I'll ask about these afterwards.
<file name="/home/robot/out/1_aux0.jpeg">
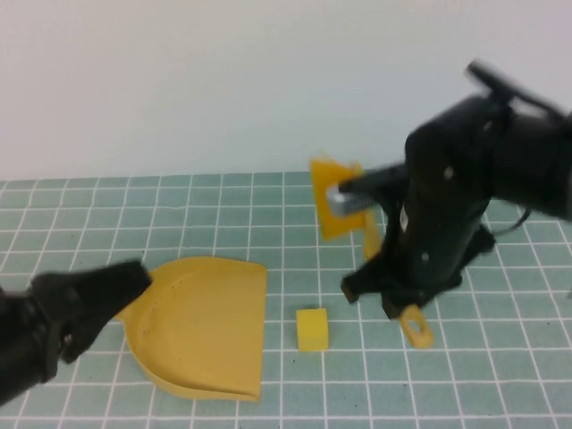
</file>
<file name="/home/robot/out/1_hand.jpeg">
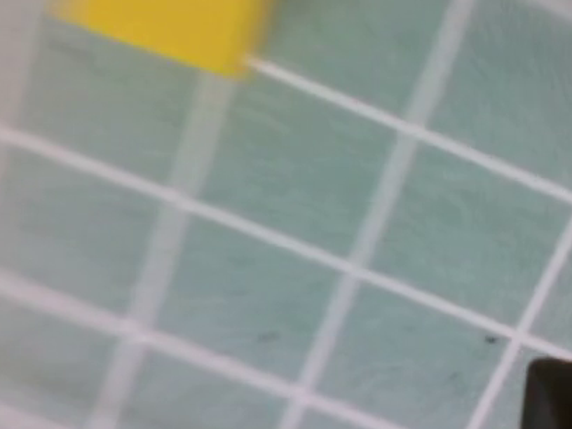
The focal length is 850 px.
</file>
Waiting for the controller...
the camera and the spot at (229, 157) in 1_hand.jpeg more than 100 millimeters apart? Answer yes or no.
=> Yes
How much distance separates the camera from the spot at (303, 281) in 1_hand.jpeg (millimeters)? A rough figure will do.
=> 229
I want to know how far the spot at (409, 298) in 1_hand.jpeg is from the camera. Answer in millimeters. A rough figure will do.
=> 229
